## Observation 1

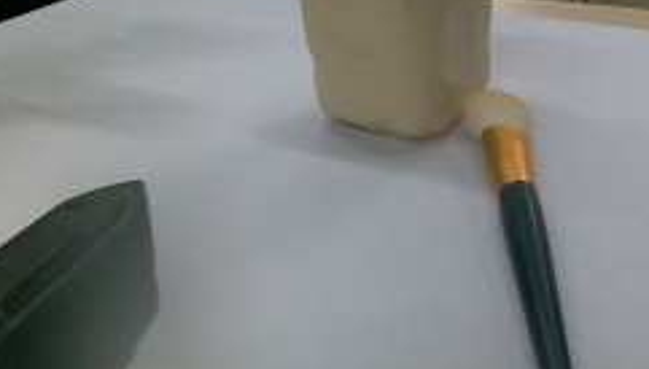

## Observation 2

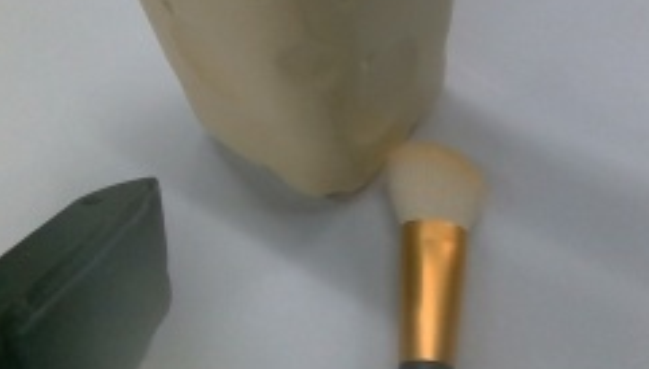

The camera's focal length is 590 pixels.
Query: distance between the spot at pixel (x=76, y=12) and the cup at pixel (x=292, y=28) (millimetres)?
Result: Approximately 191 mm
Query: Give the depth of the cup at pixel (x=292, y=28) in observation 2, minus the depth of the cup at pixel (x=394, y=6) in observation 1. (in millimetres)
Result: -115 mm
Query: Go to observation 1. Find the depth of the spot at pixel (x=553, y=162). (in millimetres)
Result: Approximately 269 mm
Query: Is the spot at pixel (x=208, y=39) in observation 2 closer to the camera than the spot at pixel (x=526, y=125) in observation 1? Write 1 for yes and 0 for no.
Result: 1
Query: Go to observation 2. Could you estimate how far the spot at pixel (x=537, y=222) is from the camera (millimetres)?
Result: Approximately 206 mm
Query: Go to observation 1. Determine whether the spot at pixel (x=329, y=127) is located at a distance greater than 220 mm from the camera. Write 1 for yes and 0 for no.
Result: 1
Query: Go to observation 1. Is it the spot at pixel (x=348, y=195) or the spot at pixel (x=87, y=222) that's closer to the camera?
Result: The spot at pixel (x=87, y=222)
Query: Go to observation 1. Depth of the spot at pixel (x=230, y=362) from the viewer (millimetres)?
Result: Approximately 205 mm
